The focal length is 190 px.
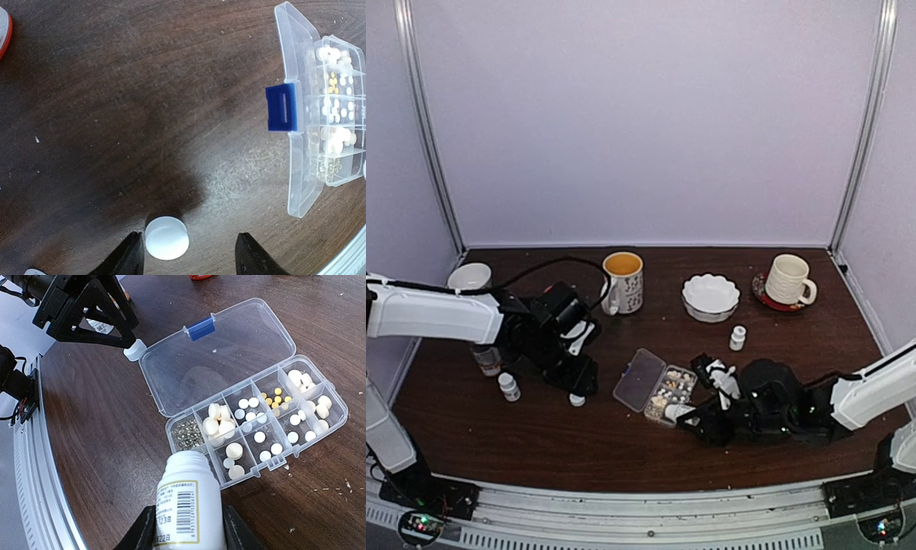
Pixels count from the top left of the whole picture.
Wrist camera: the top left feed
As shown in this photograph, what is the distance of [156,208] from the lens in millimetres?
121

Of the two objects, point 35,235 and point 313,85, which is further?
point 313,85

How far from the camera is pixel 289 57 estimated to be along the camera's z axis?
0.085m

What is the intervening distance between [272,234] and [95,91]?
174mm

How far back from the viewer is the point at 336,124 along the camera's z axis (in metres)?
0.138

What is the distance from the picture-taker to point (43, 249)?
108 mm

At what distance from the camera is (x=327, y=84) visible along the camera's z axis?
0.438 feet

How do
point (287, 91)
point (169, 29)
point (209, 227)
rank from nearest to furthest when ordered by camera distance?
point (287, 91), point (169, 29), point (209, 227)

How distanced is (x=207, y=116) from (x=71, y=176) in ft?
0.316

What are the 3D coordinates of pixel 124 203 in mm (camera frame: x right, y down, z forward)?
(-41, 39, 117)

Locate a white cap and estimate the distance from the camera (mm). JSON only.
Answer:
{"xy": [166, 238], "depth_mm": 111}

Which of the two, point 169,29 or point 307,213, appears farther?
point 307,213

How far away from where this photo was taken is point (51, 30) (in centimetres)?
9.2

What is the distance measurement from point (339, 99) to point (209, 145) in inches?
5.32

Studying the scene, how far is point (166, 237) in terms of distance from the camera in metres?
0.111

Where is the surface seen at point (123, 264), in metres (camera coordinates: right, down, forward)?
(-0.027, 0.051, 0.067)

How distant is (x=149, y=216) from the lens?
12.1 centimetres

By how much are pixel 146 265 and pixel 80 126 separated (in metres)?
0.110
